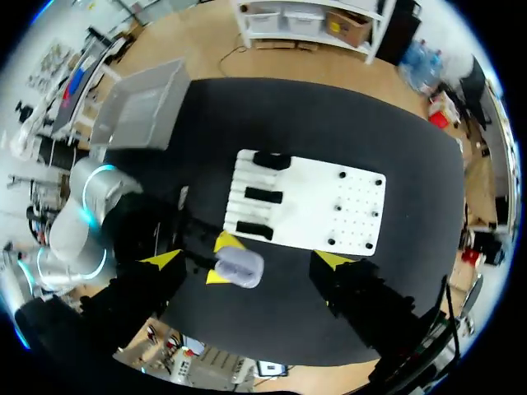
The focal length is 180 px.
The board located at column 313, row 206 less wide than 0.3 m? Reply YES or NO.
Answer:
YES.
